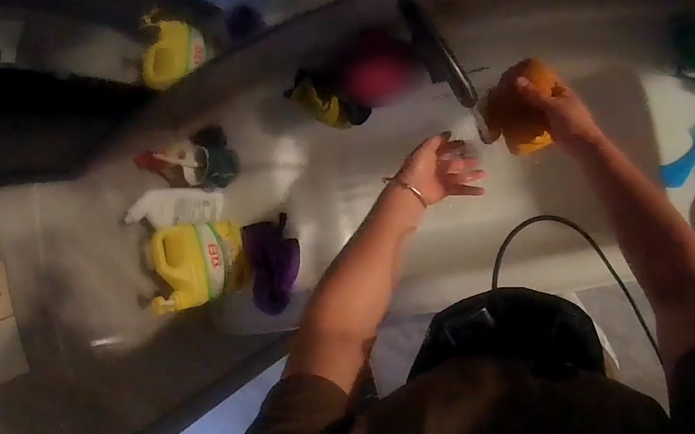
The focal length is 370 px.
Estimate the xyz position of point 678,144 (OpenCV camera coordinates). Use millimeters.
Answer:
(523, -150, 418)

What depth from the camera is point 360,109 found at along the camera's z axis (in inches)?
23.20

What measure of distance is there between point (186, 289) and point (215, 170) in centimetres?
23.9

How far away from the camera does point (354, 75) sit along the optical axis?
22.18 inches

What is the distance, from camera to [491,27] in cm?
48.8

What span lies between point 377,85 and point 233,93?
0.323 m

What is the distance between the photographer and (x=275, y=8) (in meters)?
0.656

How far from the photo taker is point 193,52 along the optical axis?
64.1 centimetres

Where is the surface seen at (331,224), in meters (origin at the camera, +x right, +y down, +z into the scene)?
(-0.032, 0.015, 0.763)

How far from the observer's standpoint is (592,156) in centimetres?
35.6

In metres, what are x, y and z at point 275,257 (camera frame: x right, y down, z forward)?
(-0.138, 0.073, 0.697)

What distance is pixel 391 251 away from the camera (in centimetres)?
45.1

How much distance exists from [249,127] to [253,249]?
0.796 ft

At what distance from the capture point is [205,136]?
2.393ft

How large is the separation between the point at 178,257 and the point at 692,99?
91.9 cm

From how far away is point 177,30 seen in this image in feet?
2.044

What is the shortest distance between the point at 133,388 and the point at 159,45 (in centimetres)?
63.7
